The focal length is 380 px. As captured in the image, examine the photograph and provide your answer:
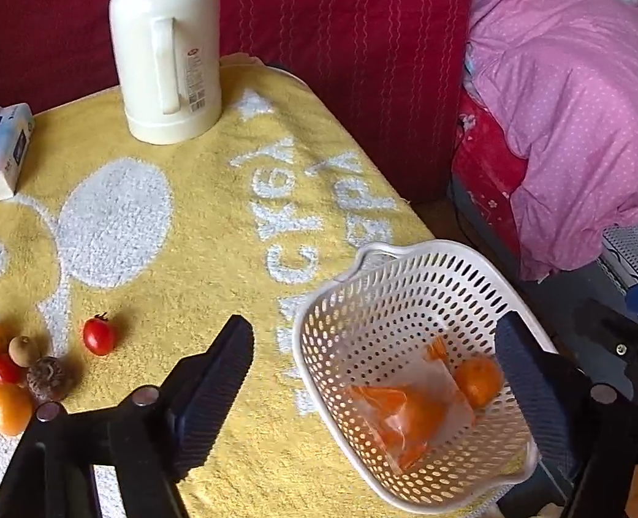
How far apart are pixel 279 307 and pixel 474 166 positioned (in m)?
1.085

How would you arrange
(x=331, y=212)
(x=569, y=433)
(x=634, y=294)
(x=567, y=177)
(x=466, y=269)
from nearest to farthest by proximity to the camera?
1. (x=569, y=433)
2. (x=634, y=294)
3. (x=466, y=269)
4. (x=331, y=212)
5. (x=567, y=177)

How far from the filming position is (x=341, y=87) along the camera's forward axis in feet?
3.113

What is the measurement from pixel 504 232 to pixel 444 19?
0.708 meters

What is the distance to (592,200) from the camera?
31.92 inches

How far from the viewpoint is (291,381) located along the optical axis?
28.0cm

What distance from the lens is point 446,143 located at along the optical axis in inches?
47.95

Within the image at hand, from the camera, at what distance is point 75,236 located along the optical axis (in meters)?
0.318

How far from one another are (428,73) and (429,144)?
258 millimetres

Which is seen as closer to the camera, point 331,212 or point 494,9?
point 331,212

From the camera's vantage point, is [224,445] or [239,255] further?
[239,255]

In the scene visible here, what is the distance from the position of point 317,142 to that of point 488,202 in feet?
3.020

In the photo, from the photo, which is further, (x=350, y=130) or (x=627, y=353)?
(x=350, y=130)

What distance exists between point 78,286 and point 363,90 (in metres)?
0.909

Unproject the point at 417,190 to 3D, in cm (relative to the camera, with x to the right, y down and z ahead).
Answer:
(35.4, -24.7, 131.1)

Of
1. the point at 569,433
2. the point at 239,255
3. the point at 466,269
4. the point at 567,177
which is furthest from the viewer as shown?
the point at 567,177

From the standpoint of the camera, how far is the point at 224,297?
1.022 feet

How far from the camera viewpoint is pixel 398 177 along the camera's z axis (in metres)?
1.235

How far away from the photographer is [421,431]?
22.2 cm

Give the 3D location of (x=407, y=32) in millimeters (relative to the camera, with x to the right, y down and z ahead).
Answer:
(233, -635, 902)

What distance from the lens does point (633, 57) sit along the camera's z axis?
739 millimetres

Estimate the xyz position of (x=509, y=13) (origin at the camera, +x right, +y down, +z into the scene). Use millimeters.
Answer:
(663, -879, 1013)

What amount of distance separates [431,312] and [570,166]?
2.784ft
